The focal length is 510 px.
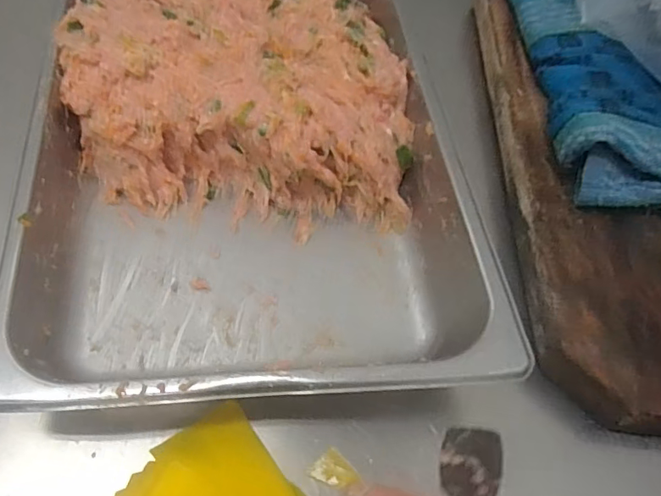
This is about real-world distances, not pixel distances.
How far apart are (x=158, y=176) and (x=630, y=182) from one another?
1.170ft

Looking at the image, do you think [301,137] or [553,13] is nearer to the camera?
[301,137]

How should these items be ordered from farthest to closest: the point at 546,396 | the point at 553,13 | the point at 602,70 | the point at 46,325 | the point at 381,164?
the point at 553,13
the point at 602,70
the point at 381,164
the point at 546,396
the point at 46,325

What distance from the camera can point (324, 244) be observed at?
416 mm

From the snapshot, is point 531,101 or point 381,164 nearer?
point 381,164

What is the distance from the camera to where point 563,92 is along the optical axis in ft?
1.48

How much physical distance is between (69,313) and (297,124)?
0.707ft

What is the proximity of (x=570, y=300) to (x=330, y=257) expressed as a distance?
16.7 cm

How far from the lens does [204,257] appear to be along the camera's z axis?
39.5 centimetres

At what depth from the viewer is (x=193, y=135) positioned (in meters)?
0.41

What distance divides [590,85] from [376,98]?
0.527 ft

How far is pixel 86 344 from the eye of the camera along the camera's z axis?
1.101ft

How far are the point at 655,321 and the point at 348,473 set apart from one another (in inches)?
8.92

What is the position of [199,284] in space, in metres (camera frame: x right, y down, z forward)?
(-0.102, 0.029, 0.380)

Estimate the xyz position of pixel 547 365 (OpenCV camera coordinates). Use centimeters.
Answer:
(14.2, 8.2, 36.9)

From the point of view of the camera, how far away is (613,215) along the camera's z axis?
42.4 cm

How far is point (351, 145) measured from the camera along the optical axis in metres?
0.40

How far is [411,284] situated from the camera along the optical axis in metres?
0.40

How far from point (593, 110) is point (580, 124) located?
1.7cm

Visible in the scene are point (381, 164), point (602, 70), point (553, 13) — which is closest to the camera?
point (381, 164)

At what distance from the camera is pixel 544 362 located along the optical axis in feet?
1.22

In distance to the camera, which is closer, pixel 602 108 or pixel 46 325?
pixel 46 325

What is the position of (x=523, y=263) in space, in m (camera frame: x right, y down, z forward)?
(0.139, 0.015, 0.416)
